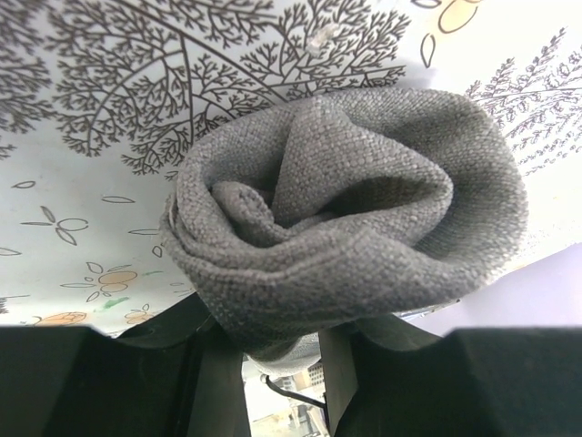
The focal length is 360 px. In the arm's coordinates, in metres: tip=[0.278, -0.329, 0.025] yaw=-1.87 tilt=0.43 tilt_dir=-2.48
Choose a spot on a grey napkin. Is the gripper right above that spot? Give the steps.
Grey napkin: pixel (334, 208)
Where the gripper would land: (275, 250)
Error right in the image ≈ 0.009 m
Error up in the image ≈ 0.068 m
Image right, in the arm's axes = (cos(yaw), sin(yaw)) = (cos(-1.87), sin(-1.87)) = (-0.295, -0.956)
Image up, in the arm's axes = (-sin(yaw), cos(yaw)) = (0.956, -0.295)
Move = error right × image right + error up × image up = 0.009 × (-0.295, -0.956) + 0.068 × (0.956, -0.295) = (0.062, -0.029) m
New position = tip + move = (0.278, -0.329) + (0.062, -0.029) = (0.340, -0.358) m
Distance to move = √(0.062² + (-0.029)²) = 0.068 m
Lined up (within 0.02 m)? 0.068 ≥ 0.02, so no
